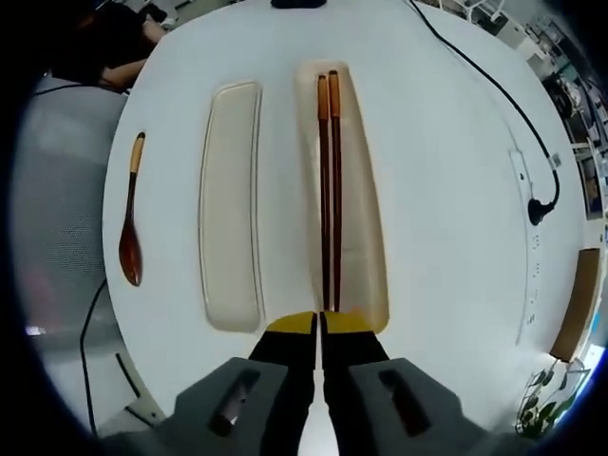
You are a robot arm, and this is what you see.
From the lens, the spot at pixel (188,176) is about 0.16 m away.
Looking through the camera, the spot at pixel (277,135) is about 0.16 m away.
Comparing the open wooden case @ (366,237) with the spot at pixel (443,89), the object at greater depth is the spot at pixel (443,89).
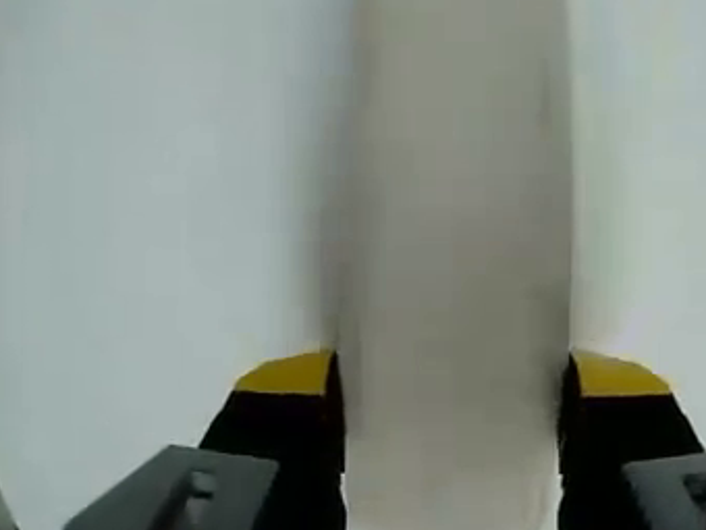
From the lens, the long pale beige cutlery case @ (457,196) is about 0.13 m away.
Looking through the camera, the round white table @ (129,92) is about 0.15 m away.
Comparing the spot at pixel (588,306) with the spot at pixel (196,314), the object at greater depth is the spot at pixel (196,314).
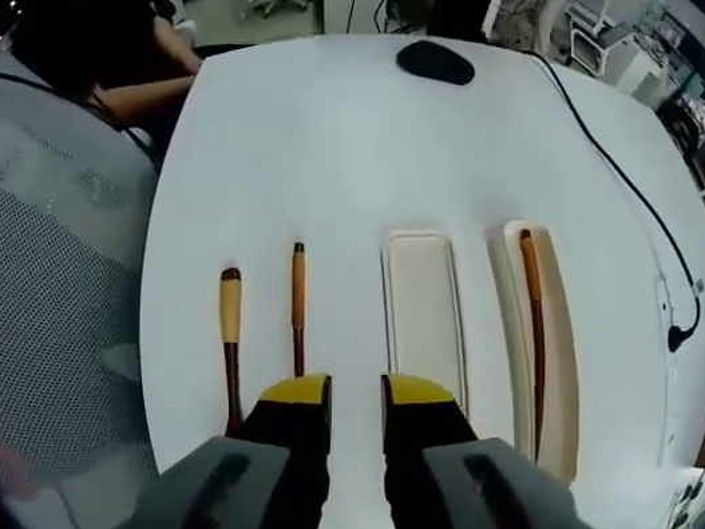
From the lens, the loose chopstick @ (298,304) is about 0.20 m away.
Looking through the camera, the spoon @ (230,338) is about 0.18 m away.
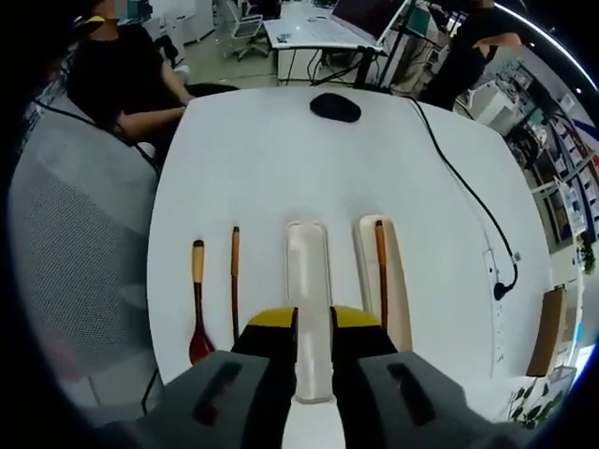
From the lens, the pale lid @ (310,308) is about 0.22 m away.
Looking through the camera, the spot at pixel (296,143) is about 0.31 m away.
